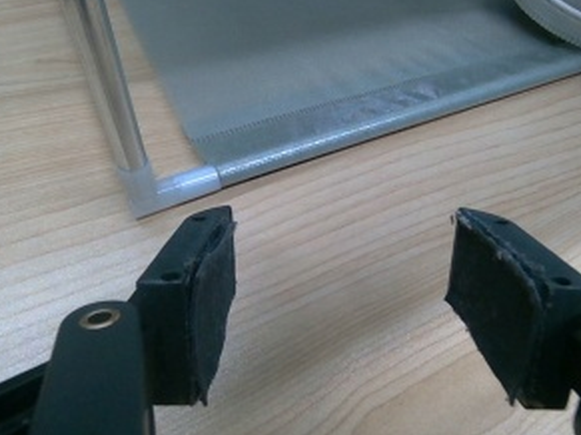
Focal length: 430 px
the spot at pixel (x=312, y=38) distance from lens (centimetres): 25
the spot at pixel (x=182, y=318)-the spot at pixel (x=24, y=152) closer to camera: spot at pixel (x=182, y=318)
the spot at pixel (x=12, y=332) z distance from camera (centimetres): 14
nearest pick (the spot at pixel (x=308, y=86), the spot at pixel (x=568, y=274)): spot at pixel (x=568, y=274)
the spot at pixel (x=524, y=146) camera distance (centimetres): 21
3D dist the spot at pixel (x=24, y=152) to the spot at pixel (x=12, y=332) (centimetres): 8
